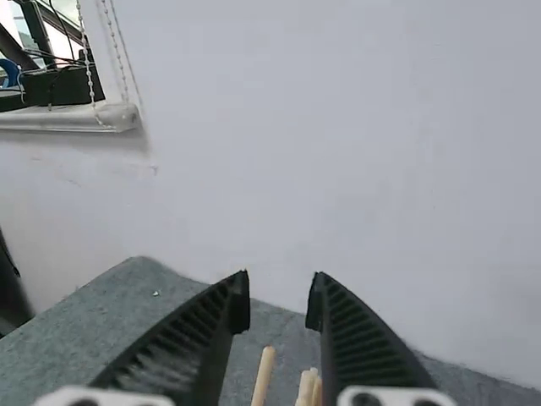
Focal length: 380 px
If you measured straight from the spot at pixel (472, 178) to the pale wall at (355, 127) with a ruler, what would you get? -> roughly 106 millimetres
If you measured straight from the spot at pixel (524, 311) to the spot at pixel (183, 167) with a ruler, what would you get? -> roughly 399 millimetres
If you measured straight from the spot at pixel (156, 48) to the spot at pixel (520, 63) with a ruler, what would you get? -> roughly 346 millimetres
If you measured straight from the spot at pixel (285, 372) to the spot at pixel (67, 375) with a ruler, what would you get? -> roughly 280 millimetres
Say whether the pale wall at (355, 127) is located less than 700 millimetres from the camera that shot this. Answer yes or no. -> yes
